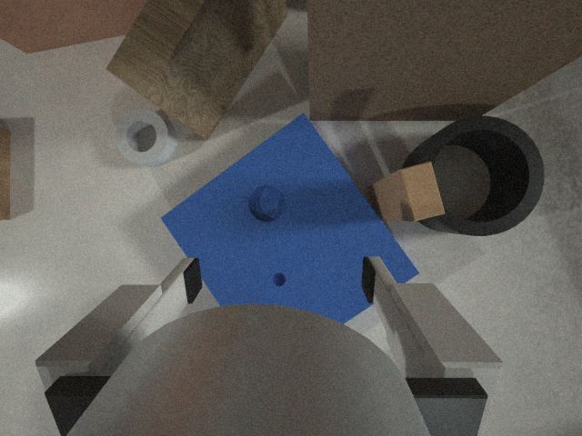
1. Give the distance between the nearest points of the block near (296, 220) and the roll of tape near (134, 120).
5.5 cm
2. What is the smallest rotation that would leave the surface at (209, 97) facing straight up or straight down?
90°
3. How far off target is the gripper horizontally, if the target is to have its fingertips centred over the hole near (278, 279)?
3.1 cm
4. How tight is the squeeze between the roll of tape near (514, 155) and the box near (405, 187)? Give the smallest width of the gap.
1.0 cm
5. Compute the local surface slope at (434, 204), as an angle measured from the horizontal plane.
0°
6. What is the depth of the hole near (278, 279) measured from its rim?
0.5 cm
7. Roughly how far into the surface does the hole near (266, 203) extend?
0.5 cm
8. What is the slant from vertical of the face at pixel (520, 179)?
0°
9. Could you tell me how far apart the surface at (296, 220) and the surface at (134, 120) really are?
19.4 cm
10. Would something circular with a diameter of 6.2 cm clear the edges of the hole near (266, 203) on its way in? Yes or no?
no
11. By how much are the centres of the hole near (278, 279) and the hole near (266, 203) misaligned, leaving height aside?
7.2 cm
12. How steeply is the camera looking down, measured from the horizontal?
86°
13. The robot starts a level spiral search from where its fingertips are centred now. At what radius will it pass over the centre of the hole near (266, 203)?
5.0 cm
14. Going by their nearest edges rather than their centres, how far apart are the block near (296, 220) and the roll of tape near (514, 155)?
3.3 cm
